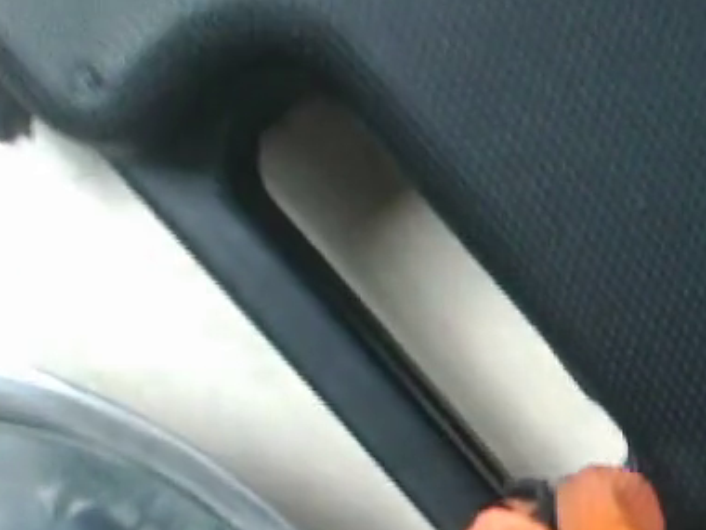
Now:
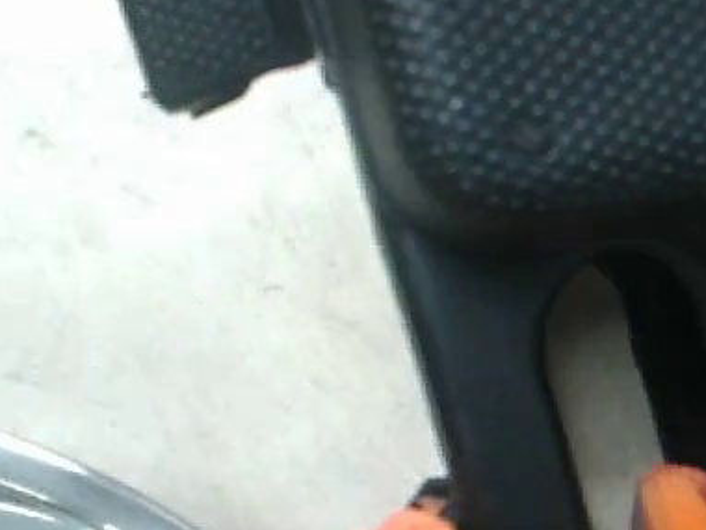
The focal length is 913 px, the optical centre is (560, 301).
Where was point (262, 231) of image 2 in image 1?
hidden
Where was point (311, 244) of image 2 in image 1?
hidden
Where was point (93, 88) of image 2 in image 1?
out of view
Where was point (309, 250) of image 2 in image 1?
hidden
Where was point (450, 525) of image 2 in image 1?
on the gripper
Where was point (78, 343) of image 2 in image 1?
out of view
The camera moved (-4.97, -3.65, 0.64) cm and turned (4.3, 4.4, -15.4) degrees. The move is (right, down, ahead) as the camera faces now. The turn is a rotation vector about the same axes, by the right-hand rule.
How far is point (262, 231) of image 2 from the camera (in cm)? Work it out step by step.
Match in image 1: hidden, so can't triangulate
Estimated depth ≈ 18.6 cm
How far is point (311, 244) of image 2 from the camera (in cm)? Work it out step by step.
Match in image 1: hidden, so can't triangulate
Estimated depth ≈ 18.7 cm
